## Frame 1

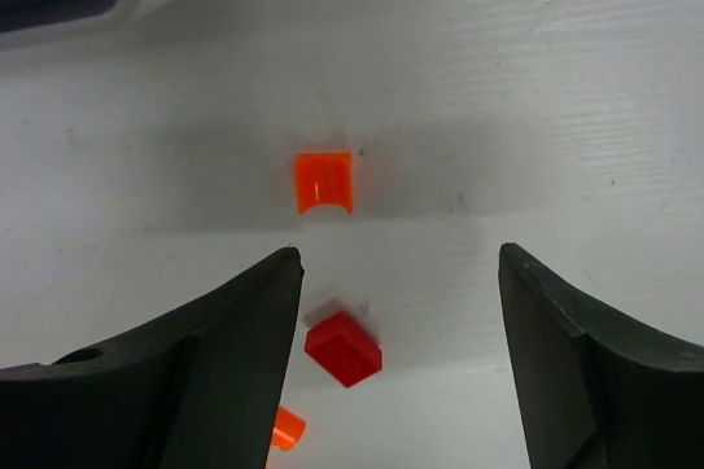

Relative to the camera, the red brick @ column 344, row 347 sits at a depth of 7 inches.
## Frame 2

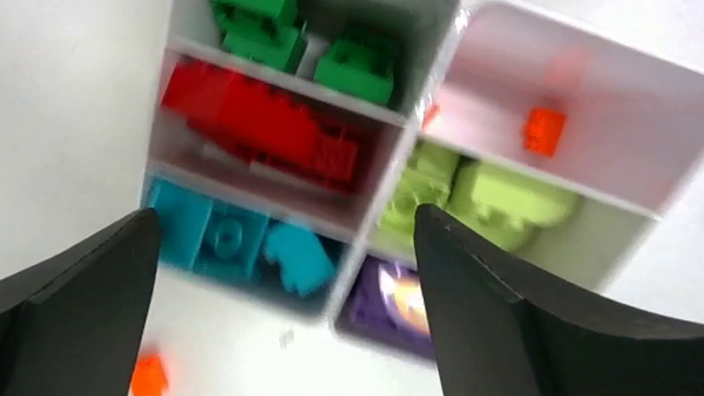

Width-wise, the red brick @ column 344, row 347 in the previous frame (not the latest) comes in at 1 inch.
